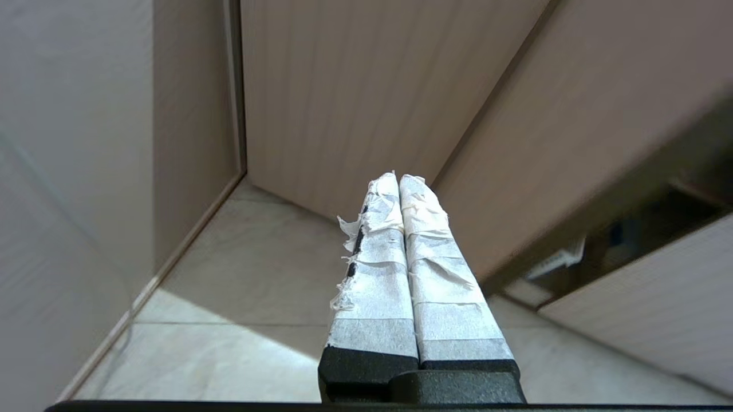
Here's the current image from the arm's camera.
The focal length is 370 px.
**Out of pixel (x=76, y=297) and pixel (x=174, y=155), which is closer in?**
pixel (x=76, y=297)

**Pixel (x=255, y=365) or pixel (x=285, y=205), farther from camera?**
Pixel (x=285, y=205) is the more distant one.

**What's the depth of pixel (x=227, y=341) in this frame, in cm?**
It's roughly 81.1cm from the lens.

